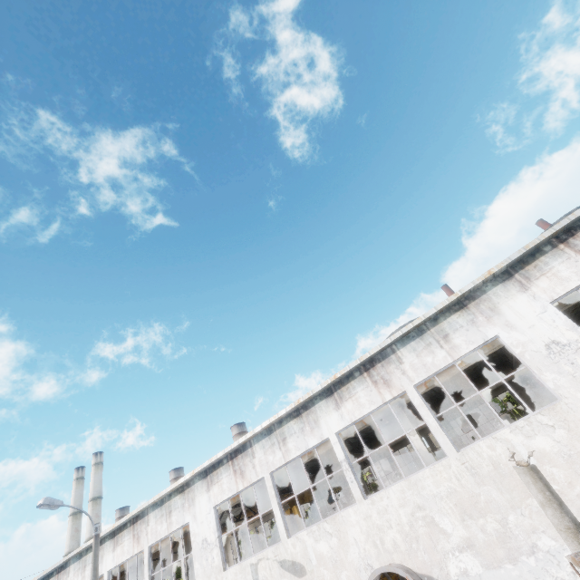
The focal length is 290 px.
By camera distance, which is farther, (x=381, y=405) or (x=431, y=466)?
(x=381, y=405)

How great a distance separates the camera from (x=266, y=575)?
12.5 meters

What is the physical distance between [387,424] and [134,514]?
820 inches

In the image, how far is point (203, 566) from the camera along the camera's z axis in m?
14.4

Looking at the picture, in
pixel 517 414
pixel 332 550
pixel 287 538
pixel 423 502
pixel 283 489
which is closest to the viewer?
pixel 423 502

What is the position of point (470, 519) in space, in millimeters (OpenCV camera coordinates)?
(5937, 7544, 9523)

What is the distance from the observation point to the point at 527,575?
8.41 meters

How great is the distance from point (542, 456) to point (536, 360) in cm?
301

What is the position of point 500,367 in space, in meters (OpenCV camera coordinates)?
(18.31, 6.73, 25.20)

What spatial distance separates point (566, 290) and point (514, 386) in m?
18.4

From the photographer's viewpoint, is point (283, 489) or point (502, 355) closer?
point (502, 355)

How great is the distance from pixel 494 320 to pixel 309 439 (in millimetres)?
9454

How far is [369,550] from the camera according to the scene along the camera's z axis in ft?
35.4

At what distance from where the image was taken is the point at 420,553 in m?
9.92

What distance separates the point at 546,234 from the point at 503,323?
3.70m

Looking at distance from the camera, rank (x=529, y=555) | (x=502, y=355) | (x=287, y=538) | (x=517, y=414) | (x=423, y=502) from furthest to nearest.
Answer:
(x=517, y=414) > (x=502, y=355) > (x=287, y=538) > (x=423, y=502) > (x=529, y=555)

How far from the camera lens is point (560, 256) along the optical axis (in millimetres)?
10727

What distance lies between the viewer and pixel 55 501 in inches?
500

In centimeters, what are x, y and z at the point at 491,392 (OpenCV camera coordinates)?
(1733, 884, 2492)

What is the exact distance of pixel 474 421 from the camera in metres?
24.9

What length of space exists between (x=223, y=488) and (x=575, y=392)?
51.9 ft

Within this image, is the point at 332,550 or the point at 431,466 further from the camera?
the point at 332,550

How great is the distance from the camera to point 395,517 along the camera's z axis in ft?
35.1
